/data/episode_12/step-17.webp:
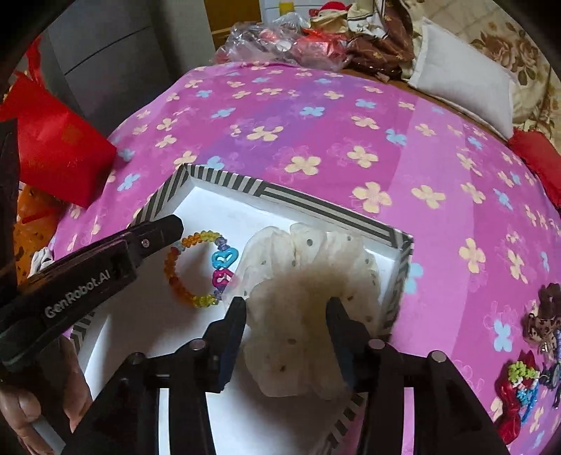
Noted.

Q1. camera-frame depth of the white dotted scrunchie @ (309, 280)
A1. The camera is separated from the white dotted scrunchie @ (309, 280) by 12.7 cm.

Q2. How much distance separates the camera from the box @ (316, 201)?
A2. The camera is separated from the box @ (316, 201) by 15.8 cm.

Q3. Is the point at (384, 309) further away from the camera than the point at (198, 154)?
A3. nope

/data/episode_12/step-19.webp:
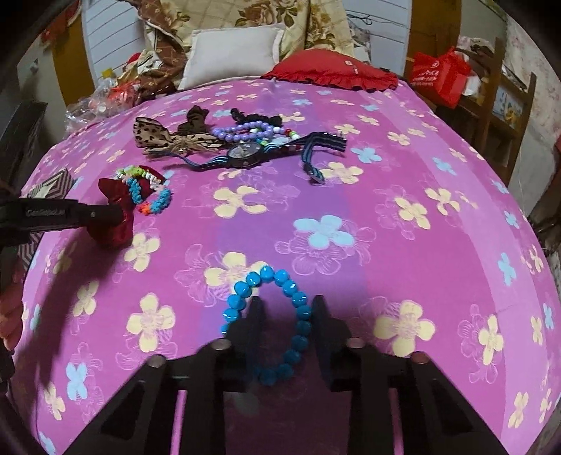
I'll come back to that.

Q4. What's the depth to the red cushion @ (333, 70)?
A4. The camera is separated from the red cushion @ (333, 70) by 41.4 cm.

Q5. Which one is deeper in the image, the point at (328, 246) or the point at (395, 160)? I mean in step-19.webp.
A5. When the point at (395, 160) and the point at (328, 246) are compared by camera distance, the farther is the point at (395, 160).

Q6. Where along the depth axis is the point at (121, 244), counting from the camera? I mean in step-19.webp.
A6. The camera is separated from the point at (121, 244) by 15.9 cm.

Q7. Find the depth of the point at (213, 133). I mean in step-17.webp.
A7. In camera coordinates, the point at (213, 133) has a depth of 28.1 cm.

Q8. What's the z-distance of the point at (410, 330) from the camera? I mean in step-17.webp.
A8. In camera coordinates, the point at (410, 330) has a depth of 13.8 cm.

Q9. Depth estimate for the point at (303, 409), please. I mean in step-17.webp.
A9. Looking through the camera, the point at (303, 409) is about 11.9 cm away.

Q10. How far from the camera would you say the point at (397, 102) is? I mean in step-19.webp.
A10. By my estimate, the point at (397, 102) is 37.9 cm from the camera.

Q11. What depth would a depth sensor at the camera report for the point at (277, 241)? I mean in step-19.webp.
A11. The estimated depth of the point at (277, 241) from the camera is 15.7 cm.

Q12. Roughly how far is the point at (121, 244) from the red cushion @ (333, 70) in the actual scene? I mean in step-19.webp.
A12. The vector from the point at (121, 244) to the red cushion @ (333, 70) has a length of 60.1 cm.

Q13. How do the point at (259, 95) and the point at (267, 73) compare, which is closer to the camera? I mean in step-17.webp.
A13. Between the point at (259, 95) and the point at (267, 73), the lens is nearest to the point at (259, 95).

